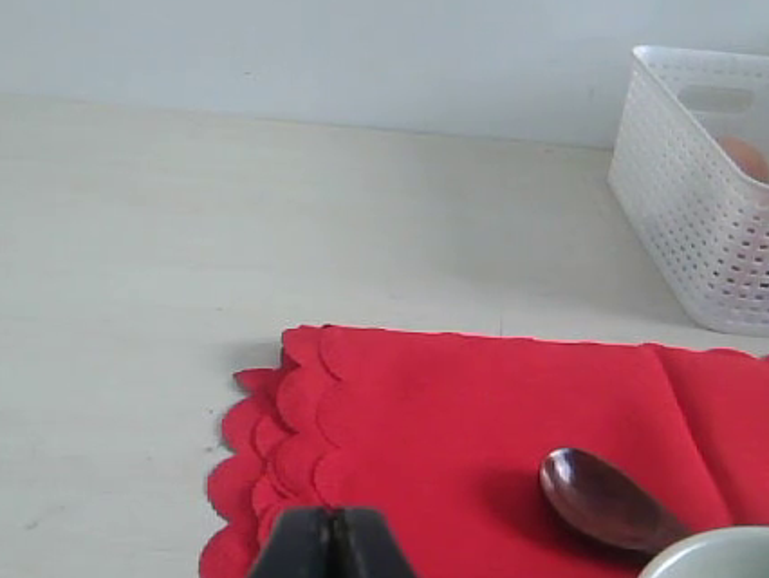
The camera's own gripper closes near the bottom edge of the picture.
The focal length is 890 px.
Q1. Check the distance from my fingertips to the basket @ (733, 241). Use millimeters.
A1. 404 mm

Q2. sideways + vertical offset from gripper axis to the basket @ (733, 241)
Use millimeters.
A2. 206 mm to the right, 43 mm down

